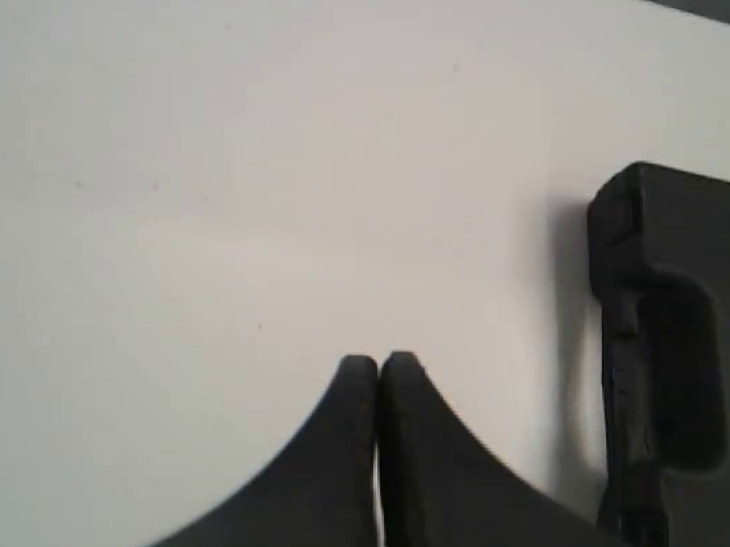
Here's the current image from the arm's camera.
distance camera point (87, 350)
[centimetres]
36.4 cm
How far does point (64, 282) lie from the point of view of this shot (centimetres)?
37.7 cm
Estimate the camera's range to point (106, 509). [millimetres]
336 mm
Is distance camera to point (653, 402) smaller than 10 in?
nope
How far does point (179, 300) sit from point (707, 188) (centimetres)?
32.9 cm
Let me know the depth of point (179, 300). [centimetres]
38.4 cm
